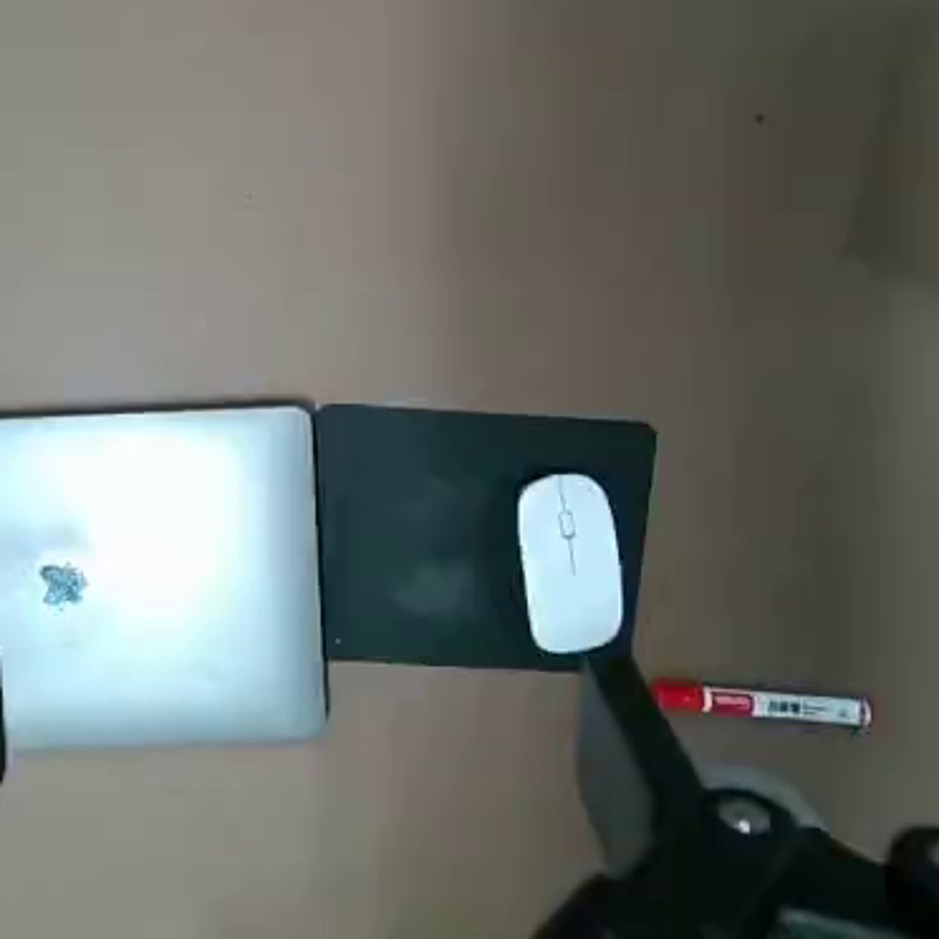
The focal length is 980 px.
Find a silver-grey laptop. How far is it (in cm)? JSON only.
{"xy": [129, 554], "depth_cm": 58.9}
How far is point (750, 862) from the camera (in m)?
0.089
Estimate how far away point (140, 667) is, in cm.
60.0
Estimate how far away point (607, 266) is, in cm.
58.1
